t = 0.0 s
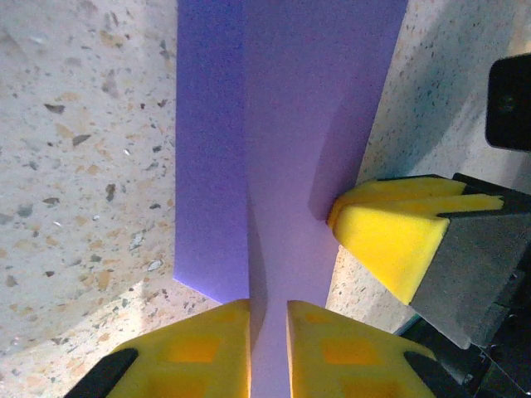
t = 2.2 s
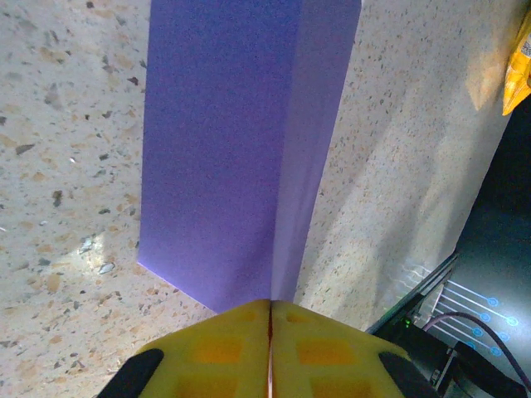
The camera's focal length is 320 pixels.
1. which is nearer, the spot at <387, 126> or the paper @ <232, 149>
The paper @ <232, 149>
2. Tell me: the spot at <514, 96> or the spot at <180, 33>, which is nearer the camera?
The spot at <180, 33>
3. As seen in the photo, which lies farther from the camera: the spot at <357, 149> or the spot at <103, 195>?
The spot at <357, 149>
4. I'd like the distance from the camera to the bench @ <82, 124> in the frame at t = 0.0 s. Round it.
Roughly 7 cm
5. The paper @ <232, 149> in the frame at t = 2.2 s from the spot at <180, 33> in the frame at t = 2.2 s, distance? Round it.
Roughly 3 cm
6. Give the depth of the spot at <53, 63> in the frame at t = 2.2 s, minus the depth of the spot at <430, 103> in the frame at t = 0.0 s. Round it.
-11 cm
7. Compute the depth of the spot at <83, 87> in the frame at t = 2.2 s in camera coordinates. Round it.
Roughly 8 cm
